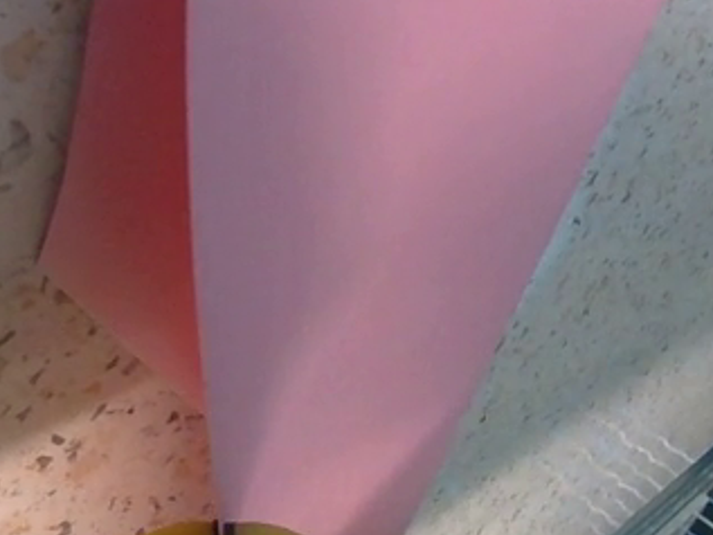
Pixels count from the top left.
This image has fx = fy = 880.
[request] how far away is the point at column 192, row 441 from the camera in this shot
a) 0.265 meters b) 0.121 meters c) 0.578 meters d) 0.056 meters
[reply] b)
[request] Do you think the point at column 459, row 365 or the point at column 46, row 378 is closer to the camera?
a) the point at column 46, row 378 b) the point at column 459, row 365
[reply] a)
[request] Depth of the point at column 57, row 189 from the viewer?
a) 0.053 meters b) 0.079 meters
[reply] b)
